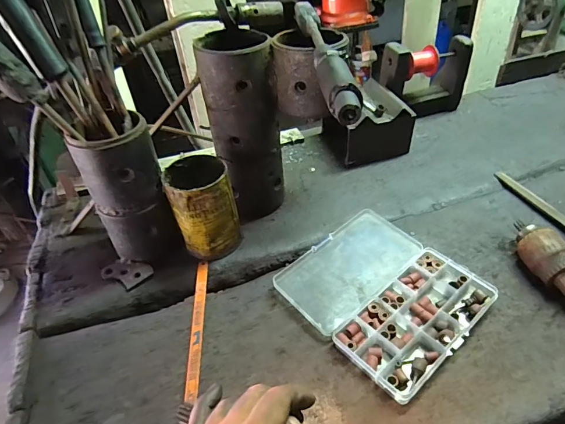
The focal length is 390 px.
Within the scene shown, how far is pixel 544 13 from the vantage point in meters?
0.966

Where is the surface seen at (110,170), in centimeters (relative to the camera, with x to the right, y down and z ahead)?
(-17.7, -4.2, 42.2)

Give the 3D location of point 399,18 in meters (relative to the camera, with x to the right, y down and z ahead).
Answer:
(0.340, -0.561, 1.114)

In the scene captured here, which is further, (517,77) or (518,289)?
(517,77)

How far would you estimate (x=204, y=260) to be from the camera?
50.9cm

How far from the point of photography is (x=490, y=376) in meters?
0.368

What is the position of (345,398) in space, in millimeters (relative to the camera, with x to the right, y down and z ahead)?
(61, 178, 371)

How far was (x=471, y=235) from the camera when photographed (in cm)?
51.0

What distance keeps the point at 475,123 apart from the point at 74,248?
69.0 centimetres

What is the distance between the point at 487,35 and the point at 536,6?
23.9cm

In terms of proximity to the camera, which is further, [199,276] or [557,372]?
[199,276]

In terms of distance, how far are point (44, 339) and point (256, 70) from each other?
36.9 cm

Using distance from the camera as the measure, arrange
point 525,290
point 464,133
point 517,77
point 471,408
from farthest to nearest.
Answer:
point 517,77 > point 464,133 > point 525,290 > point 471,408

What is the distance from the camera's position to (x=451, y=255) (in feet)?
1.588

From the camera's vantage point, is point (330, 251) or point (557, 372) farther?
point (330, 251)

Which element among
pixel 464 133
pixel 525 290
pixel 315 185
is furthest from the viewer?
pixel 464 133

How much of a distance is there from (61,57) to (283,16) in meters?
0.249

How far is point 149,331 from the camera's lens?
1.473 feet

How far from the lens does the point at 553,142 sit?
652 millimetres

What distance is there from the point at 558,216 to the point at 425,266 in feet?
0.710

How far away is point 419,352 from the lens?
404mm

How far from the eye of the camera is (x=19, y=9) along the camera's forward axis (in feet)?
1.244

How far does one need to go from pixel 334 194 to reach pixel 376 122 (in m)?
0.139
